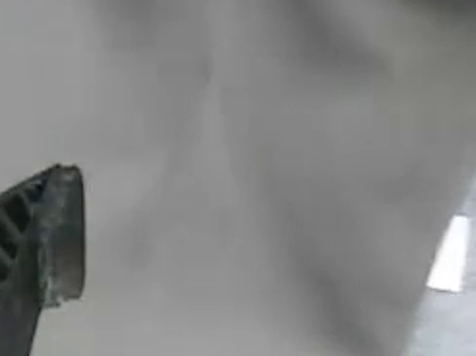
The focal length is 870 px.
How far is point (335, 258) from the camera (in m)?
0.187
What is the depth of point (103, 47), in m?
0.184
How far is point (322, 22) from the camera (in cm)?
17.6
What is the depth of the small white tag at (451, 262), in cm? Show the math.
Actual size ≈ 1.7 cm
Edge pixels: (442, 291), (466, 217)
Apparent size = √((466 − 442)² + (291 − 217)²) = 78 px
Depth = focal length × actual size ÷ apparent size = 870 × 1.7 ÷ 78 = 19.0 cm
